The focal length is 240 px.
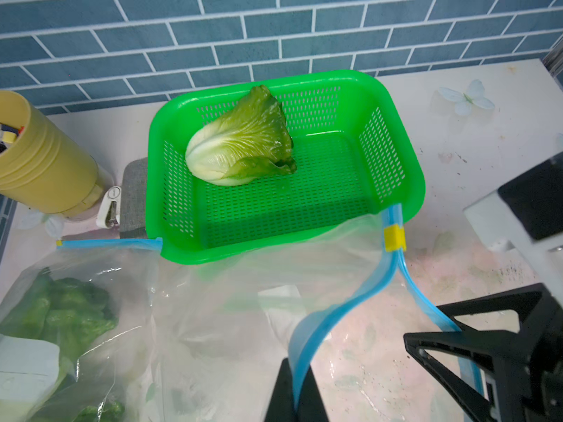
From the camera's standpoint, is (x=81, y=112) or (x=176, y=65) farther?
(x=81, y=112)

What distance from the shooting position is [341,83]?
391 millimetres

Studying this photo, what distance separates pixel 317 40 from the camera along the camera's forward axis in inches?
18.27

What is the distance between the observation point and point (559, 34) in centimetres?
49.4

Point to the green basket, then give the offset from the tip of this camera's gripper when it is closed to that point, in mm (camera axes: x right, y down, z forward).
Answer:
[289,200], offset (8, -70, 324)

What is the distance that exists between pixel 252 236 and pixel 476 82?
1.910ft

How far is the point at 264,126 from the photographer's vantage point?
13.65 inches

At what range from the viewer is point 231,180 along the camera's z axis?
0.406 meters

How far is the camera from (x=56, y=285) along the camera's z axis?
32.6 centimetres

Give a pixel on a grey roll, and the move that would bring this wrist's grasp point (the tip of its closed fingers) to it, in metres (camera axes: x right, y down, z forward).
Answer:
(134, 197), offset (-0.243, -0.075, 0.310)

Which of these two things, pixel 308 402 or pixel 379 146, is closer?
pixel 308 402

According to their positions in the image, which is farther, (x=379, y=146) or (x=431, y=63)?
(x=431, y=63)

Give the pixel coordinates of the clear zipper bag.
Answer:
(227,329)

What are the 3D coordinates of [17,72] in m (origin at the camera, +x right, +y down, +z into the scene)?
(-0.471, -0.232, 0.471)

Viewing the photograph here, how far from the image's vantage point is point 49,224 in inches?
16.78

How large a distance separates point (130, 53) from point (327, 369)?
23.48 inches

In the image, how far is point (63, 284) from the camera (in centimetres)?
33.3

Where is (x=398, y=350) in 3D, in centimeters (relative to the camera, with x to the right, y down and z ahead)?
(17.0, 18.9, 32.2)

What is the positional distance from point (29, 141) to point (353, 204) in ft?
1.464

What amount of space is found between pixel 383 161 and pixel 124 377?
1.558ft
